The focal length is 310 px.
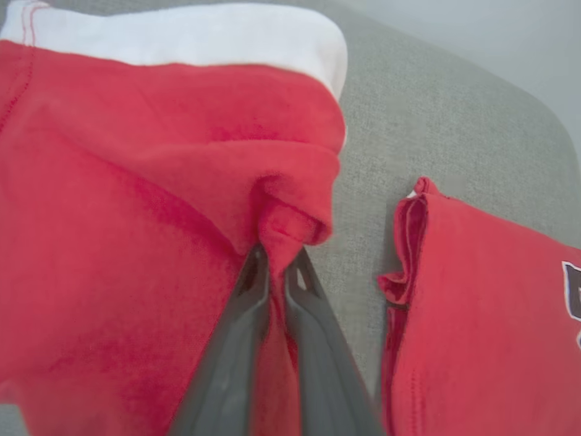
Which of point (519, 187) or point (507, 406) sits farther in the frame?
point (519, 187)

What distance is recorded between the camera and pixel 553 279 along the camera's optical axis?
21.3cm

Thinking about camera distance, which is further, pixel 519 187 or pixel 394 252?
pixel 519 187

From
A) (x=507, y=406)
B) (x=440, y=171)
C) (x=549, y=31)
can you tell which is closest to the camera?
(x=507, y=406)

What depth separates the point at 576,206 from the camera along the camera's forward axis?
30.4 cm

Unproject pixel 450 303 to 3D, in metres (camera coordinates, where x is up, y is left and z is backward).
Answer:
(-0.050, -0.094, -0.174)

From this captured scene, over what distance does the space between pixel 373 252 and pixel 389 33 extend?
0.220m

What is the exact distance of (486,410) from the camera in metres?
0.163

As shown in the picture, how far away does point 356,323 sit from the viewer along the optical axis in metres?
0.186

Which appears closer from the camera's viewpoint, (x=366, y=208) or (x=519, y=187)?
(x=366, y=208)

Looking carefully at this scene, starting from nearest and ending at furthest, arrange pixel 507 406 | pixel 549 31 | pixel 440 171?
pixel 507 406
pixel 440 171
pixel 549 31

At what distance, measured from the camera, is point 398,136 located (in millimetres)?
244

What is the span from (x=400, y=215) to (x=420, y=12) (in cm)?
35.3

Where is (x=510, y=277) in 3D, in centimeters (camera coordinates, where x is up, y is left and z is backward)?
(-4.0, -14.6, -19.6)

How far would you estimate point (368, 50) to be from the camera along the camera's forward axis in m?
0.273

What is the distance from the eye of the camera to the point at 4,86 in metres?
0.148

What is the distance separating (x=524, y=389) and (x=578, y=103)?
51.6 cm

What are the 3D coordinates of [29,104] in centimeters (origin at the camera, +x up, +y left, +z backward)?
(5.4, 12.5, -14.3)

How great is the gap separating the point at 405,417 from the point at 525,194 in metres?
0.234

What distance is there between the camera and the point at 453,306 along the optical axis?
174mm

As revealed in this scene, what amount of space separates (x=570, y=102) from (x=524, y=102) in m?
0.231

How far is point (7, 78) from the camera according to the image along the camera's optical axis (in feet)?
0.486

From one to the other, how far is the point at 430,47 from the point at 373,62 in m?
0.090
